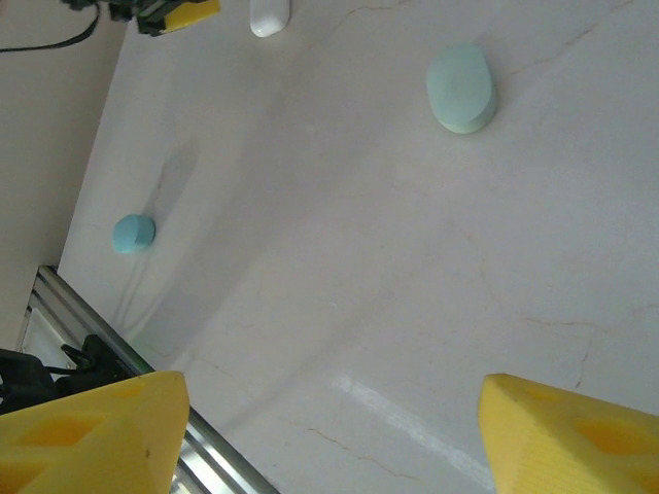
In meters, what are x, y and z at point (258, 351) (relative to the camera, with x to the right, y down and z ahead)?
(-0.063, 0.095, 0.369)

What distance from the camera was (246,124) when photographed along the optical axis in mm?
413

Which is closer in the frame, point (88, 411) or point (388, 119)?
point (88, 411)

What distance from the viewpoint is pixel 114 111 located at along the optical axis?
1.886 ft

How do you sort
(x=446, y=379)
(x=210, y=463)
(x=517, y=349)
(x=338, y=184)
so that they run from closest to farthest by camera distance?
(x=517, y=349)
(x=446, y=379)
(x=338, y=184)
(x=210, y=463)

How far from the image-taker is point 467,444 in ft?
0.85

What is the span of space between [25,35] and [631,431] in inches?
29.02

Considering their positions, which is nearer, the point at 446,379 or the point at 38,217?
the point at 446,379

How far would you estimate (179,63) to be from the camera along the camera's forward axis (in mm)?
496

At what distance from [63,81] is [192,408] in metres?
0.52

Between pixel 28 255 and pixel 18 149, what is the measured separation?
0.17m

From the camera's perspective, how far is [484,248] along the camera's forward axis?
10.53 inches

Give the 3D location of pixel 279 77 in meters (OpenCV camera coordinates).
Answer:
(-0.047, -0.166, 0.395)

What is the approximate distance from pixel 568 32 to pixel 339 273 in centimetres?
22.6

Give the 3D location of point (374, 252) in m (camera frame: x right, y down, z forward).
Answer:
(0.036, 0.004, 0.313)

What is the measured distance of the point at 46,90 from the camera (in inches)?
22.97

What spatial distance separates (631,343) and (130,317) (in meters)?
0.49

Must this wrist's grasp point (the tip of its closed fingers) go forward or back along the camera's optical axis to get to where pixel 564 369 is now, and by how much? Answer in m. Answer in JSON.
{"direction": "forward", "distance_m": 0.140}

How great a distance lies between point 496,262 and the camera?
0.859 ft

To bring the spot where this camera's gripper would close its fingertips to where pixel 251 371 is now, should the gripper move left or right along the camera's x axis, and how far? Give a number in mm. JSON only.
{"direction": "left", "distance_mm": 71}

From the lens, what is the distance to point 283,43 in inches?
15.61

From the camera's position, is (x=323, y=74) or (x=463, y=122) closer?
(x=463, y=122)

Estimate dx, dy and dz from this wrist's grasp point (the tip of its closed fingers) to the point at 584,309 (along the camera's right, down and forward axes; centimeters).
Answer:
(14.7, 0.2, 13.8)

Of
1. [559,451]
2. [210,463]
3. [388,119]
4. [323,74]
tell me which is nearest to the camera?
[559,451]

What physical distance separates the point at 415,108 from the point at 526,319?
171 mm

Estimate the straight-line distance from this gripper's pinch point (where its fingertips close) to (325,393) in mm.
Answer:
245

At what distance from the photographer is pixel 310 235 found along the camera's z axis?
351 millimetres
